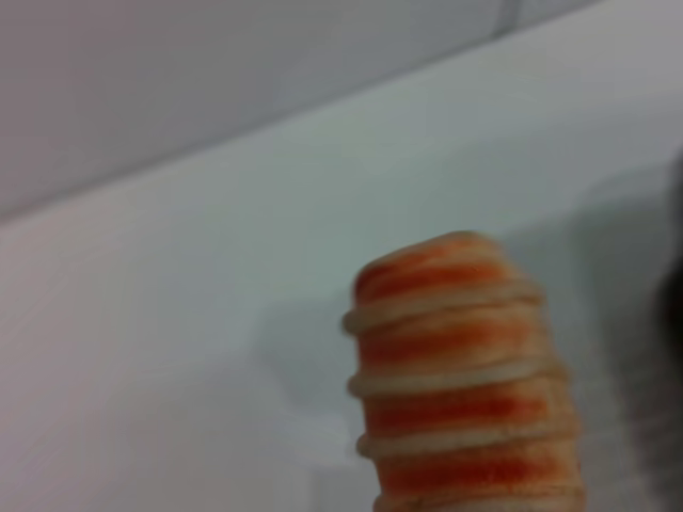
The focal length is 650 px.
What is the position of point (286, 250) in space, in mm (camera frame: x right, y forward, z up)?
(-25, 344, 5)

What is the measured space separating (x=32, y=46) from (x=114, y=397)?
0.164m

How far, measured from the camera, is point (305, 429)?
29.9 centimetres

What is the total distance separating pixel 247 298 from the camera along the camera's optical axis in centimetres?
33.3

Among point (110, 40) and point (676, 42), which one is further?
point (676, 42)

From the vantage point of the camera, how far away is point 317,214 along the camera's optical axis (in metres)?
0.353

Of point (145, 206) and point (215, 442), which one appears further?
point (145, 206)

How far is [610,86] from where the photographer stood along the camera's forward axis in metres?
0.374

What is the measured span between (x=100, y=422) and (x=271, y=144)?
175 mm

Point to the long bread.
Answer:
(459, 373)

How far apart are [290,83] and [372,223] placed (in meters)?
0.091

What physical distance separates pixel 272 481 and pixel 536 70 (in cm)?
27.2

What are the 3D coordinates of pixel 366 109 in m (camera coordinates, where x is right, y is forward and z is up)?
(0.019, 0.382, 0.088)

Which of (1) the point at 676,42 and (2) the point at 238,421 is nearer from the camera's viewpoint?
(2) the point at 238,421

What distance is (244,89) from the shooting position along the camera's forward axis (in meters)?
0.352

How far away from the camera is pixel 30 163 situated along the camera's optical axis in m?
0.332

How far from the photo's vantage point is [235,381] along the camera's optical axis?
1.030ft

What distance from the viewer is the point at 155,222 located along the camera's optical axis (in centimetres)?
36.0
